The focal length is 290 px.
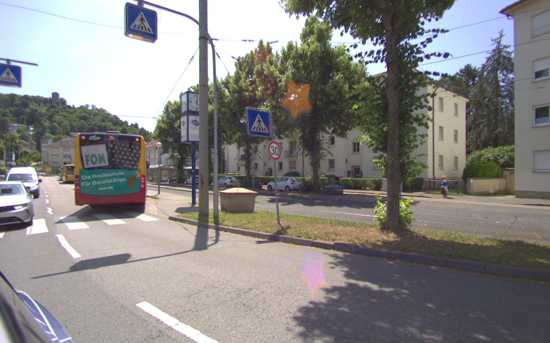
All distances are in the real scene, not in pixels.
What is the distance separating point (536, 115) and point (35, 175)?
3647cm

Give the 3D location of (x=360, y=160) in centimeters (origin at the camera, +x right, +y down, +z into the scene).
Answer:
(1012, -123, 3427)

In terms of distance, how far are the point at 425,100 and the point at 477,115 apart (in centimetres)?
4208

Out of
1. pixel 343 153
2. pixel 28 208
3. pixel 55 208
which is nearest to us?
pixel 28 208

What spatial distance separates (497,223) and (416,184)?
1711 cm

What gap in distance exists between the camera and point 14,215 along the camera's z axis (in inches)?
344

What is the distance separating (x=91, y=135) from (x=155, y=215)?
3882mm

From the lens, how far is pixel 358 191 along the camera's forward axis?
93.0 feet

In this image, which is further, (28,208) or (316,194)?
(316,194)

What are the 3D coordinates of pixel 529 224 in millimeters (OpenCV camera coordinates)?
(8601, 1749, 9858)

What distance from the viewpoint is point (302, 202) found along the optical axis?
17.5m

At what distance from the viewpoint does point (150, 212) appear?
11.9 m

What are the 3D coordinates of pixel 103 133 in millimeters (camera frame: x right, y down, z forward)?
(-6758, -1432, 11257)

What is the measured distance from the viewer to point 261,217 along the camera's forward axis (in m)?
9.62

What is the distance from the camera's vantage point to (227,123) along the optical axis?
3155cm

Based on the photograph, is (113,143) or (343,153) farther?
(343,153)

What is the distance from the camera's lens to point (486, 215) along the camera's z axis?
12.1 m

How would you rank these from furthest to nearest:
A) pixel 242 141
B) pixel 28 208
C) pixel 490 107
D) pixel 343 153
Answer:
pixel 490 107 → pixel 343 153 → pixel 242 141 → pixel 28 208

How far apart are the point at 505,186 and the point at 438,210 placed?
21783 millimetres

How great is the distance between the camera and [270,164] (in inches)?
1873

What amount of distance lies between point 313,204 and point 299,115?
31.8ft

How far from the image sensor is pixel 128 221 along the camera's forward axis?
953 centimetres

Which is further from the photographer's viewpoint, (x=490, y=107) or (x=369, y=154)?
(x=490, y=107)
